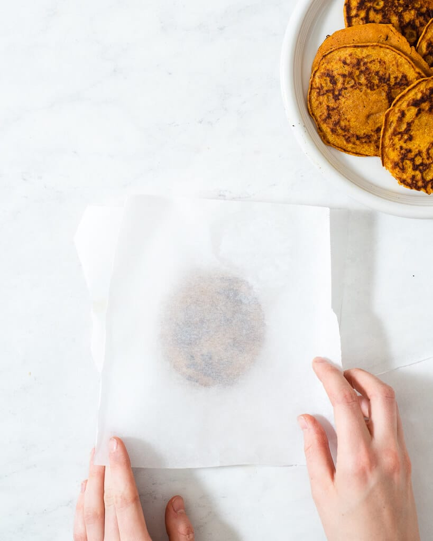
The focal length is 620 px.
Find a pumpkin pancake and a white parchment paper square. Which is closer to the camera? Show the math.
Pumpkin pancake: at (358, 94), depth ≈ 48.9 cm
White parchment paper square: at (277, 356), depth ≈ 55.9 cm
Comparison: 48.9 < 55.9
Closer: pumpkin pancake
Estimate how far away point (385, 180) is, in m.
0.52
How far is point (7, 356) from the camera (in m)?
0.58
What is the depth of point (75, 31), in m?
0.57
